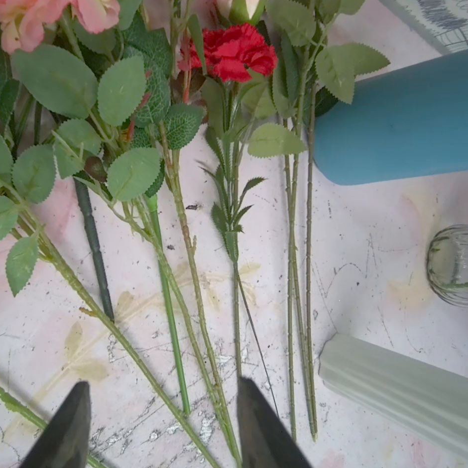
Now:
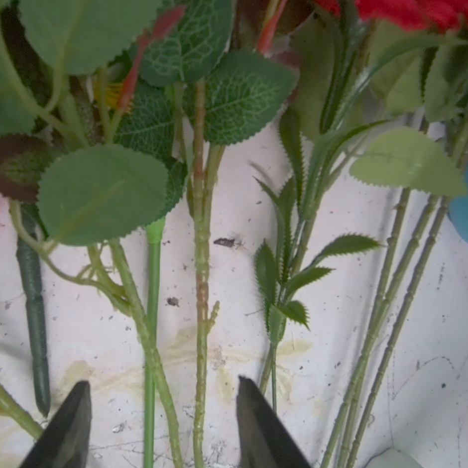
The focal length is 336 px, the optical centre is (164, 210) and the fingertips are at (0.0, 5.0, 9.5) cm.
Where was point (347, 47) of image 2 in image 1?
[225, 91]
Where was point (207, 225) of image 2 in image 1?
[180, 193]
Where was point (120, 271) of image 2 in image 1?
[143, 218]
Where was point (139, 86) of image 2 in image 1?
[134, 129]
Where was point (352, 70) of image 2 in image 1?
[231, 101]
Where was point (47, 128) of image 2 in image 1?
[101, 152]
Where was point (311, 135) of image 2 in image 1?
[221, 135]
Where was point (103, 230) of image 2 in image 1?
[135, 190]
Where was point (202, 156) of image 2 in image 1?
[169, 156]
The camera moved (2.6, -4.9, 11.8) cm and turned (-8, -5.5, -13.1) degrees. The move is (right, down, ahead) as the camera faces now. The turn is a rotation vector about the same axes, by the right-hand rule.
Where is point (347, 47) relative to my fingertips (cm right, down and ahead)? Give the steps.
Match in image 1: (225, 91)
Lens distortion: small, but non-square pixels can throw off triangulation
Estimated depth: about 12.8 cm
Right of the camera: about 7.0 cm
Down from the camera: about -5.9 cm
Offset = (right, down, depth) - fingertips = (7.0, -5.9, 12.8) - (0.0, 5.0, 9.5) = (7.0, -10.9, 3.3) cm
Would the fingertips close on that exact spot? no
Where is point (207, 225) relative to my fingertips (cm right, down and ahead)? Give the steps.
Match in image 1: (180, 193)
Lens distortion: small
Corrected for the turn = (180, 193) rotated by (8, 5.5, 13.1) degrees = (222, 153)
Parallax in y = 153 - 225 = -72 px
Pixels from centre = 153 - 210 = -57 px
Depth = (focal length * move down - pixels from centre * move ahead) / parallax = (336 * (-4.9) - (-57) * 11.8) / (-72) = (-1646.4 - (-672.6)) / (-72) = -973.8 / (-72) = 13.5 cm
Right of the camera = (x - centre x) * depth / focal length = (207 - 164) * 13.5 / 336 = 1.7 cm
Down from the camera = (y - centre y) * depth / focal length = (225 - 210) * 13.5 / 336 = 0.6 cm
Offset = (right, down, depth) - fingertips = (1.7, 0.6, 13.5) - (0.0, 5.0, 9.5) = (1.7, -4.4, 4.0) cm
Would the fingertips close on that exact spot? no
